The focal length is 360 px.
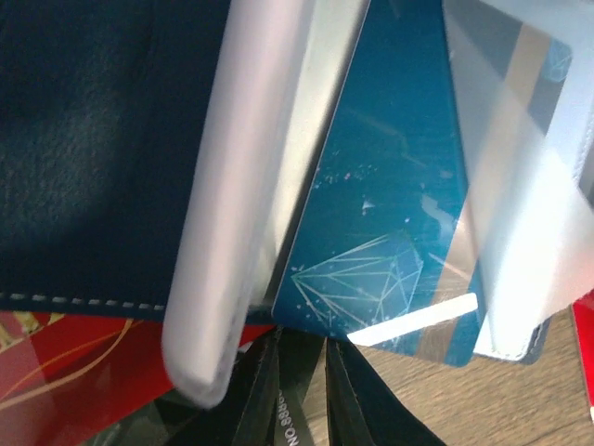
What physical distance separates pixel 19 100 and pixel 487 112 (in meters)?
0.106

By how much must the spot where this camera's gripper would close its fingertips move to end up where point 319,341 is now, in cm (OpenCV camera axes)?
(0.5, -0.3, 0.6)

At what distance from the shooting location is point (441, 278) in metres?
0.089

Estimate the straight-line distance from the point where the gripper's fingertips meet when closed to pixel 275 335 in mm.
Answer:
9

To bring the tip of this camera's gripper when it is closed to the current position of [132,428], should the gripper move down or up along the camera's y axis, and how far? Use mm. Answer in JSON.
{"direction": "down", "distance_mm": 17}

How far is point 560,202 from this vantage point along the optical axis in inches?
3.67

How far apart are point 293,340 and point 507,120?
78 mm

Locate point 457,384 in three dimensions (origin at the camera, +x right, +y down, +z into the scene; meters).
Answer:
(0.049, 0.050, 0.114)

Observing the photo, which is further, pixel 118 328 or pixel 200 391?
pixel 118 328

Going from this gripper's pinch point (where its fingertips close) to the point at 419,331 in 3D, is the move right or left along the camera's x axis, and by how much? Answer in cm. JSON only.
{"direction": "right", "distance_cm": 2.9}

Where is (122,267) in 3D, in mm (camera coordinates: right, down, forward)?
(-42, 10, 85)

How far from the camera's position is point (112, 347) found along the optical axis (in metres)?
0.088

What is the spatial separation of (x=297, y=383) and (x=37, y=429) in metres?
0.065

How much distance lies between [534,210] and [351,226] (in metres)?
0.049

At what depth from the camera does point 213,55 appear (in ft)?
0.274

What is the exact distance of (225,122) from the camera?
0.067m

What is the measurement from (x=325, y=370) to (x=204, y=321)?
50mm

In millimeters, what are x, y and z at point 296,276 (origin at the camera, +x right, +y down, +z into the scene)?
(-1, 11, 82)

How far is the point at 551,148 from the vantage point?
0.091m

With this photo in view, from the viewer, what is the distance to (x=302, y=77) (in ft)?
0.258

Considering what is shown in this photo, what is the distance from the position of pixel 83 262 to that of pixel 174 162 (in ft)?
0.103

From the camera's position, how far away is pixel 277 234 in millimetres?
82

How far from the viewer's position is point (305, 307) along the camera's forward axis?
3.25 inches
